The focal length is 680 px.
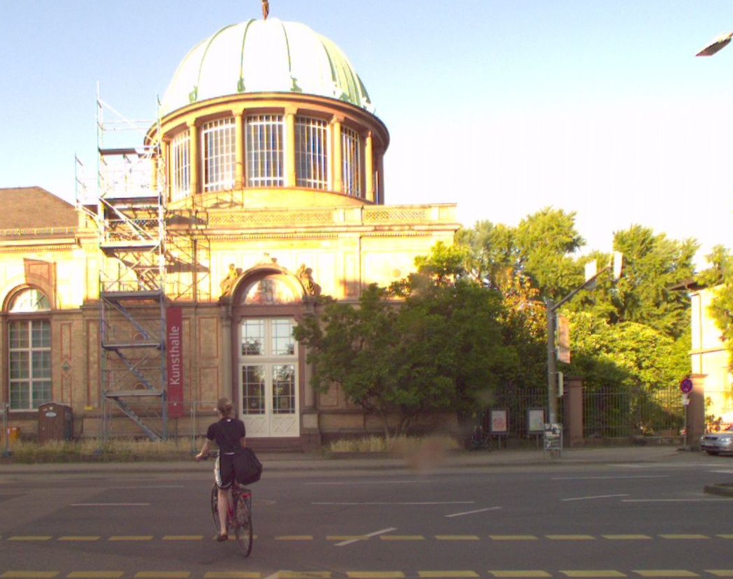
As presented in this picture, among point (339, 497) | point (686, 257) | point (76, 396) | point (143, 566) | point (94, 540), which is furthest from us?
point (686, 257)

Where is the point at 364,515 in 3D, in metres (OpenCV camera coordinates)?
(-0.04, 3.41, 10.21)

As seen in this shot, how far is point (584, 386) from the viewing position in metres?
31.7

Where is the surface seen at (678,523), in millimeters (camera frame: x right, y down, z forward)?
(4196, 3178, 9695)

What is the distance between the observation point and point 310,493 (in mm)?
13353

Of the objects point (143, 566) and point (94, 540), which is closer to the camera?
point (143, 566)

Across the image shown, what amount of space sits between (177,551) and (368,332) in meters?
17.7

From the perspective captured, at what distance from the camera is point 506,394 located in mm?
33169

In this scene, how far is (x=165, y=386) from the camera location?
89.9 feet

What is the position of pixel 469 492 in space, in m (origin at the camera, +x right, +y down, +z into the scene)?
(1.98, 3.96, 13.50)

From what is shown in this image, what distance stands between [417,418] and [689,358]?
39.8 metres

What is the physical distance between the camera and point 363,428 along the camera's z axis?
2922 centimetres

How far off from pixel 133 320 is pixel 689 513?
22524 millimetres

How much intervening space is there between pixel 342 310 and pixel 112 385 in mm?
10884

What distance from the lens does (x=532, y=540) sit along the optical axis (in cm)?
835

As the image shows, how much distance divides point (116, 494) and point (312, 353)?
45.1 feet

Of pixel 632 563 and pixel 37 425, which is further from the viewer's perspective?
pixel 37 425

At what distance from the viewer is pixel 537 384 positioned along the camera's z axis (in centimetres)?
3290

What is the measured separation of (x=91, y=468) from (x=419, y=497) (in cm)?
1358

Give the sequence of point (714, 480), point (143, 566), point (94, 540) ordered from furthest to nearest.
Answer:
point (714, 480) → point (94, 540) → point (143, 566)

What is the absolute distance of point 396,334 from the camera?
27.3 m

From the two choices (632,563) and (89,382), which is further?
(89,382)

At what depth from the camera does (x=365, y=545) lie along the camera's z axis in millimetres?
7799
